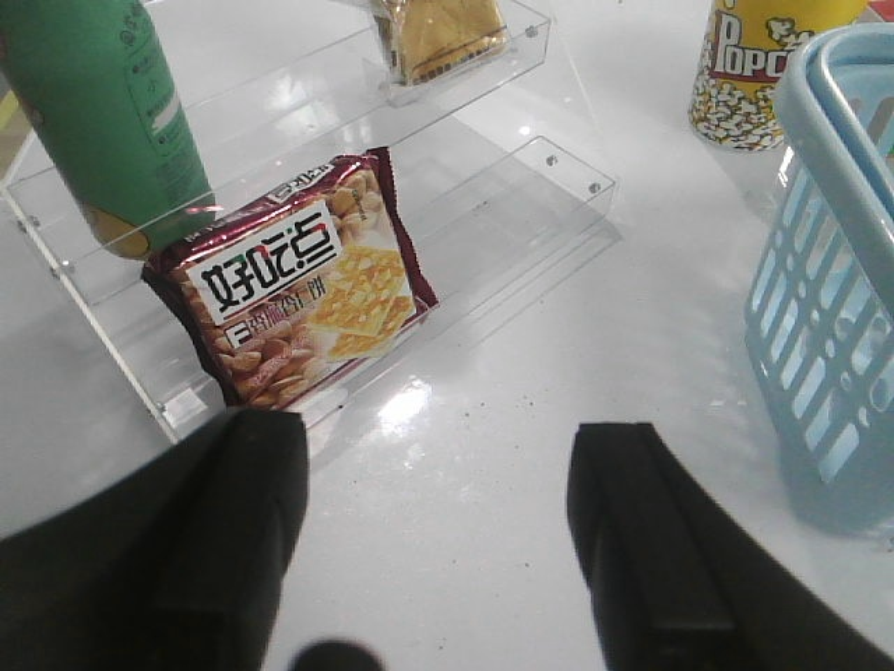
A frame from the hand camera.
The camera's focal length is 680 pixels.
If the arm reached for the image centre instead of the basket at column 820, row 299, which way would it need to shift to reach the basket at column 820, row 299, right or left?
[1] left
[2] right
-> 2
Drawing a vertical line through the maroon snack packet at column 302, row 285, how many of the yellow popcorn cup at column 752, row 35 and the maroon snack packet at column 302, row 285 lie strictly to its right in the picture: one or none?
[1] none
[2] one
-> 2
Scanning the image from left to right, is the green plastic bottle at column 81, row 62 passed before the maroon snack packet at column 302, row 285?
[1] no
[2] yes
-> 2
Listing them right to left as the camera sees them, which should I name first, the yellow popcorn cup at column 752, row 35 or the green plastic bottle at column 81, row 62?
[1] the yellow popcorn cup
[2] the green plastic bottle
-> 1
Were both items moved onto the same ray from the camera without changing their distances, which would be the occluded one, the yellow popcorn cup at column 752, row 35 or the green plastic bottle at column 81, row 62?
[1] the yellow popcorn cup
[2] the green plastic bottle
-> 1
